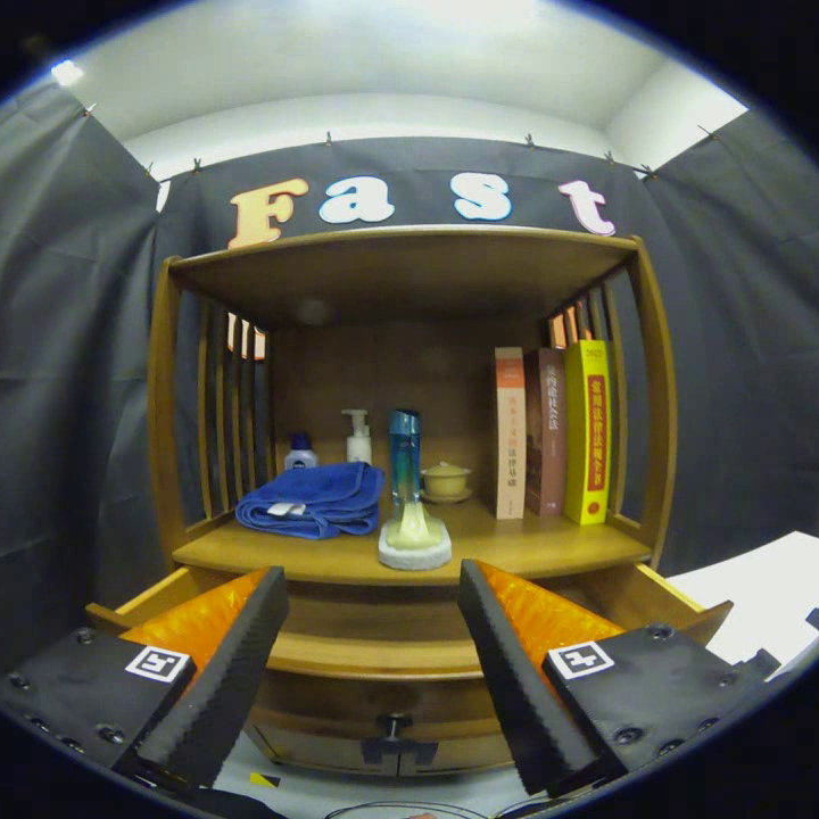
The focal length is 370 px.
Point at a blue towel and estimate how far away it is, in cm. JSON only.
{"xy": [337, 490], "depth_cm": 50.0}
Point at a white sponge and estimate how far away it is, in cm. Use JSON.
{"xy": [402, 559], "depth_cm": 35.3}
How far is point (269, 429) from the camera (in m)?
0.720
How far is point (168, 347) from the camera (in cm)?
40.0
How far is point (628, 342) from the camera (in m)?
0.914
